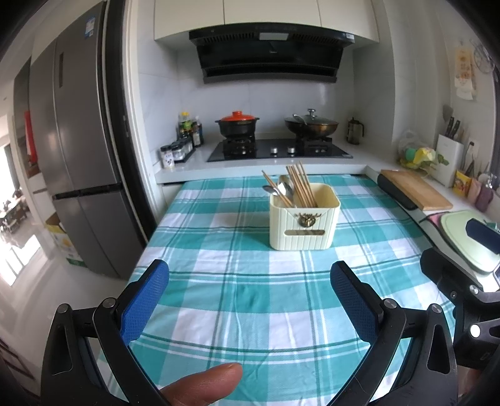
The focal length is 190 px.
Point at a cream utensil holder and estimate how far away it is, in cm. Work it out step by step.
Location: (297, 229)
Endpoints: (269, 216), (338, 216)
Size in the image = 338 - 269 = 69 px
True size ≈ 15.9 cm
Depth = focal length * true size / size in the image = 190 * 15.9 / 69 = 43.8 cm
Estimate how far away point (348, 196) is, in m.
0.671
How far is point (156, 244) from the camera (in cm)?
50.9
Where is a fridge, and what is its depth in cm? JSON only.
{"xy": [87, 164], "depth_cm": 74.3}
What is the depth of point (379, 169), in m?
0.761
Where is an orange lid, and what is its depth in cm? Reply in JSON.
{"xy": [237, 116], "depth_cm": 97.8}
